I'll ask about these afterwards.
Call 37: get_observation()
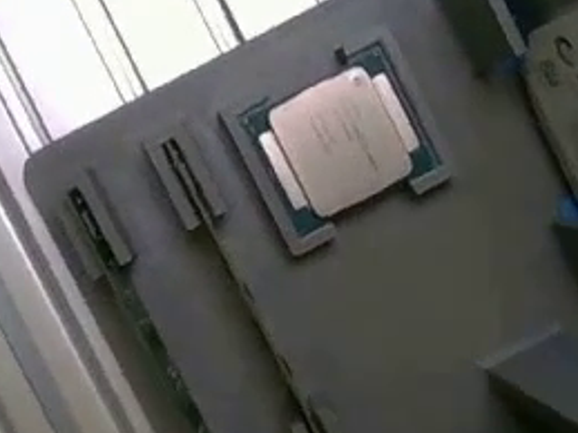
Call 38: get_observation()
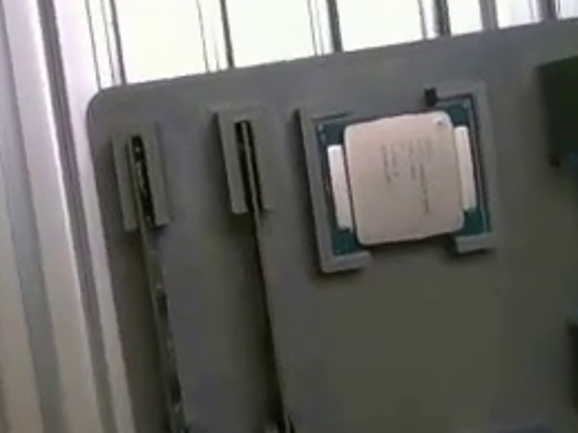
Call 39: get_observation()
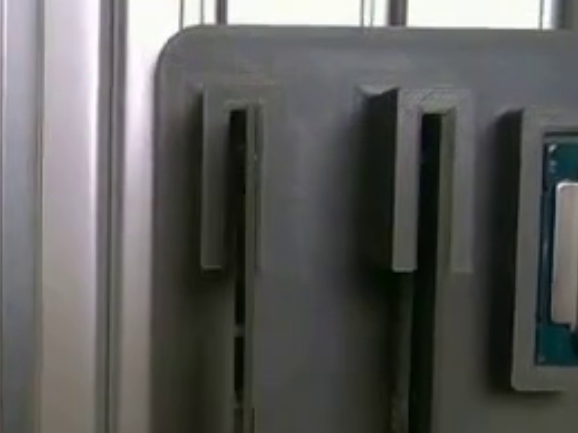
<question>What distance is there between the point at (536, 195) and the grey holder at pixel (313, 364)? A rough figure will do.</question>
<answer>Around 6 centimeters, point to point.</answer>
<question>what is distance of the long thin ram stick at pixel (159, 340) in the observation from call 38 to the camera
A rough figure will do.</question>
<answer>The depth is 31 centimeters.</answer>
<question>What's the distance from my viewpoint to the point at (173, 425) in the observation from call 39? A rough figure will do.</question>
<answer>Its depth is about 19 centimeters.</answer>
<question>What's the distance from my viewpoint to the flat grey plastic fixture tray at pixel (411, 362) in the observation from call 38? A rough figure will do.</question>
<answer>I'd say 33 centimeters.</answer>
